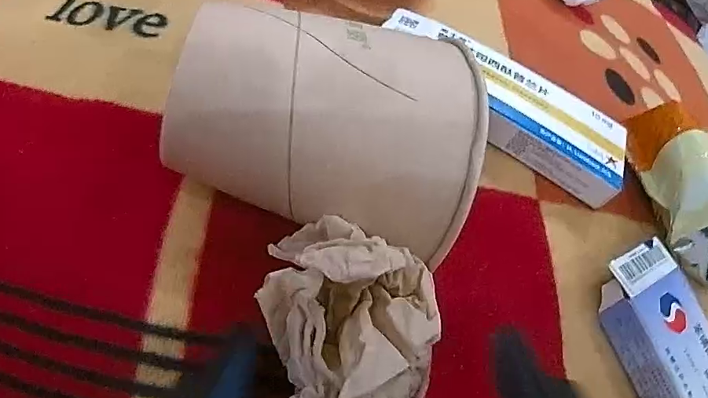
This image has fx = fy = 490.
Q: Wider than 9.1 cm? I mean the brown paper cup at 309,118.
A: No
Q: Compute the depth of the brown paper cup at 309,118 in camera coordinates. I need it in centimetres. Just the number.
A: 12.3
